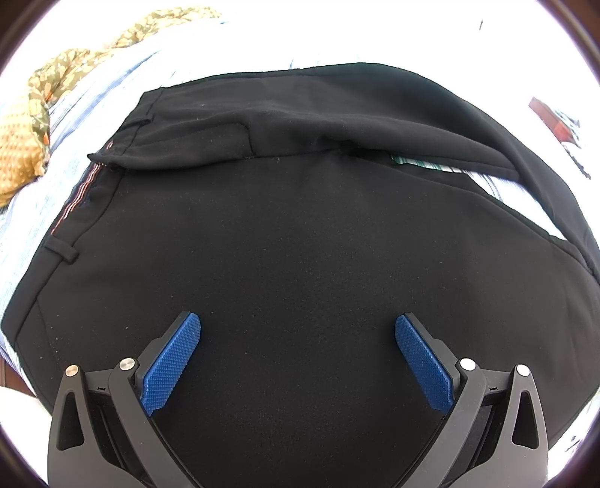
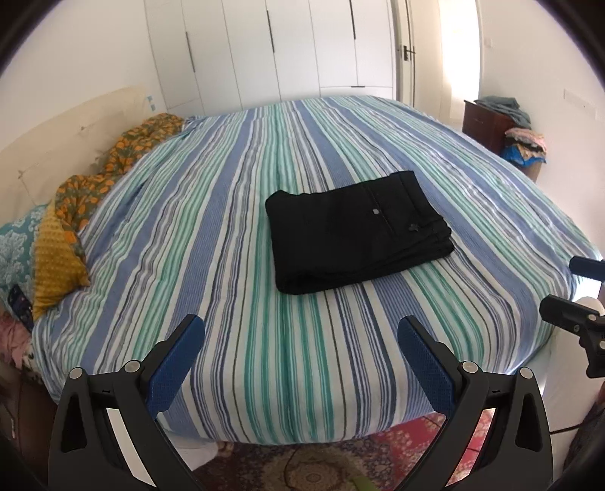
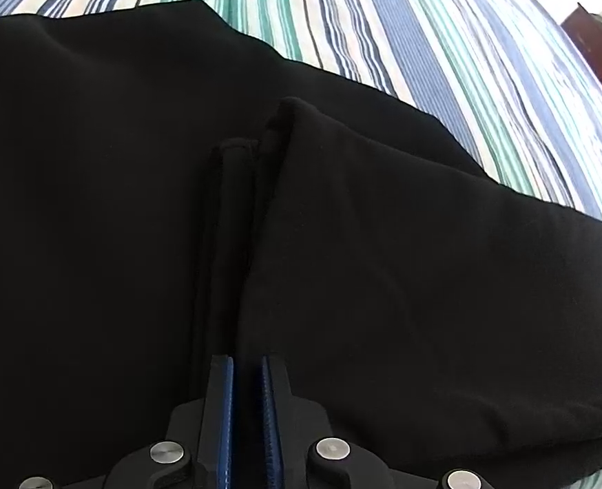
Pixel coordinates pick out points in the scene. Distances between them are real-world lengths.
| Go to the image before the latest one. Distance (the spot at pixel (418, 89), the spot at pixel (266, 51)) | 186 centimeters |
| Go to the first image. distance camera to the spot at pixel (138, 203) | 14 centimeters |
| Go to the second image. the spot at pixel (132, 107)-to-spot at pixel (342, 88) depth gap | 92 centimeters |
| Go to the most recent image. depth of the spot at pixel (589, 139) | 47 centimeters |
